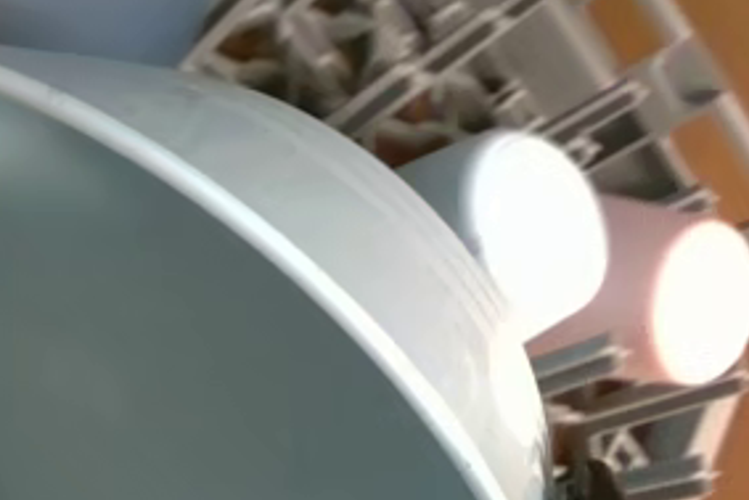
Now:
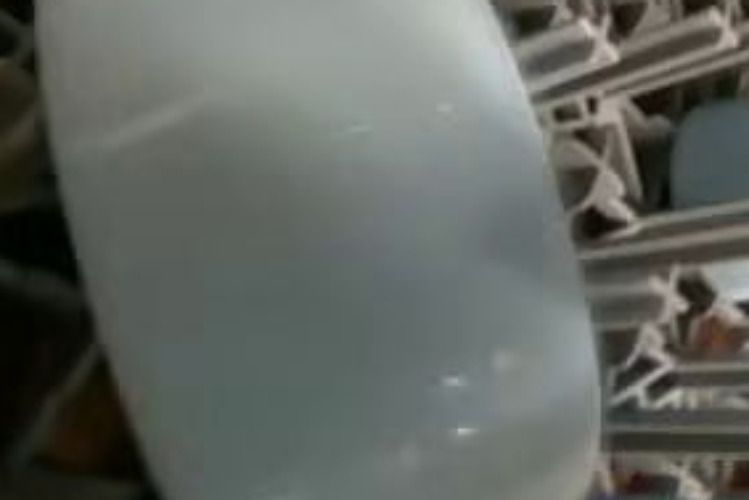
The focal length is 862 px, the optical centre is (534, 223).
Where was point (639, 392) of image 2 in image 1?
out of view
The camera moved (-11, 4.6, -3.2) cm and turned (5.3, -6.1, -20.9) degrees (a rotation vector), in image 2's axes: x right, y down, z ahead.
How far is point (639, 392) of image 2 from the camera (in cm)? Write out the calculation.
Match in image 1: out of view, so can't triangulate
Depth ≈ 28.6 cm
